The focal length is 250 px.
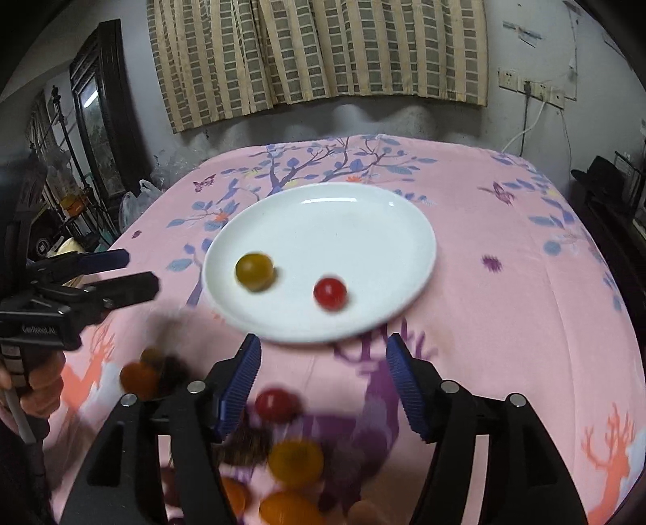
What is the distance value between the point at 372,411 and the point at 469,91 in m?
0.935

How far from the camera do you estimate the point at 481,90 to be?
20.66 inches

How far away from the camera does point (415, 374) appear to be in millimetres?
85

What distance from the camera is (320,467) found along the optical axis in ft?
0.395

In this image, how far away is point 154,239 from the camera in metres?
0.376

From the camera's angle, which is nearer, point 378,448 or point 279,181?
point 378,448

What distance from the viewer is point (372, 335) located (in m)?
0.206

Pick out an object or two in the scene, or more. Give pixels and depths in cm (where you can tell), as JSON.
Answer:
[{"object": "table", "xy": [505, 283], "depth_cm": 21.3}, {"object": "small red fruit", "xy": [330, 293], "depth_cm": 20.9}, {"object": "yellow-green fruit", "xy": [254, 271], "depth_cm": 23.1}, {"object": "dark cabinet", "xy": [97, 121]}, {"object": "white plate", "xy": [363, 226], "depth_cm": 30.6}]

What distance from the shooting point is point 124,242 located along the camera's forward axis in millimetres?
390

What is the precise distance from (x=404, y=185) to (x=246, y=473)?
423 millimetres

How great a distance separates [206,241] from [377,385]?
307mm

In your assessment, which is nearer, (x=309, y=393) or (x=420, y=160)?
(x=309, y=393)

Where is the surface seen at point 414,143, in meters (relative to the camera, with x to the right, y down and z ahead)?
(0.208, -0.302, 0.490)

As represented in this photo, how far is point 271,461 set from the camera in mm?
125

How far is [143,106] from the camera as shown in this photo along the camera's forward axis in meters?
0.917

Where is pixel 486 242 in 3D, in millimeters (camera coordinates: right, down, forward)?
(200, -41, 259)

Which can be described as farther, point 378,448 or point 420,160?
point 420,160

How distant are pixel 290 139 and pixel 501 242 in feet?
3.273
